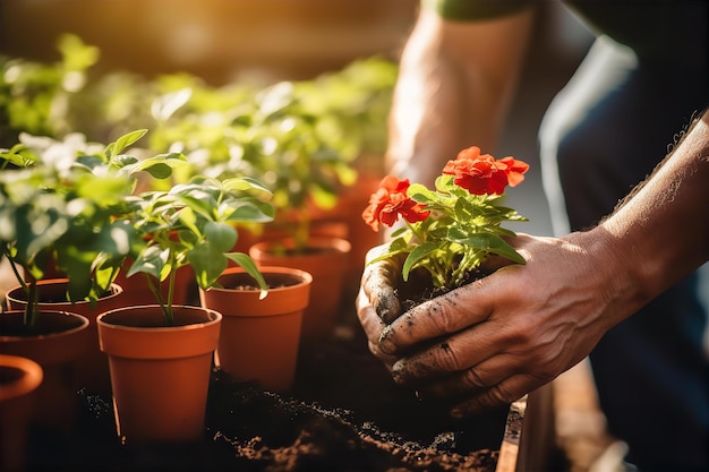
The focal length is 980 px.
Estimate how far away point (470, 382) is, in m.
0.783
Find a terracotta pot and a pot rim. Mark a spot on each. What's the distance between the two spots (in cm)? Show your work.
Terracotta pot: at (160, 370), depth ≈ 73.1 cm
Pot rim: at (157, 328), depth ≈ 72.5 cm
Offset in the image plane ≈ 3.2 cm
Depth offset = 73.1 − 72.5 = 0.6 cm
Straight-line distance = √(offset in the image plane² + depth offset²) = √(3.2² + 0.6²) = 3.3 cm
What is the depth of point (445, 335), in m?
0.780
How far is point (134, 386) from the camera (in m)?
0.733
